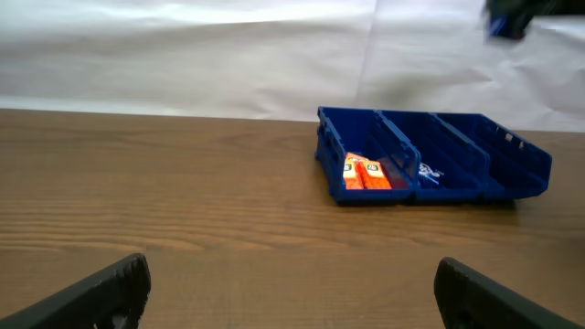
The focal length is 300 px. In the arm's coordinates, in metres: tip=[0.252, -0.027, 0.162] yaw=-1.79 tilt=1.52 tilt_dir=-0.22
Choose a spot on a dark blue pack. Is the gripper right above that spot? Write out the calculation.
Dark blue pack: at (430, 172)
Spot straight below the gripper: below the picture
Error right in the picture ≈ 0.207 m
Error up in the picture ≈ 0.324 m
Picture right, in the arm's axes = (cos(yaw), sin(yaw)) = (cos(-1.79), sin(-1.79)) = (-0.217, -0.976)
Picture up, in the arm's axes = (-sin(yaw), cos(yaw)) = (0.976, -0.217)
Move = error right · picture right + error up · picture up = 0.207 · (-0.217, -0.976) + 0.324 · (0.976, -0.217) = (0.271, -0.272) m
Goal = tip + move = (0.252, -0.027) + (0.271, -0.272) = (0.523, -0.299) m
Distance to move = √(0.271² + (-0.272)²) = 0.384 m
Lined up (within 0.02 m)? 0.384 ≥ 0.02, so no
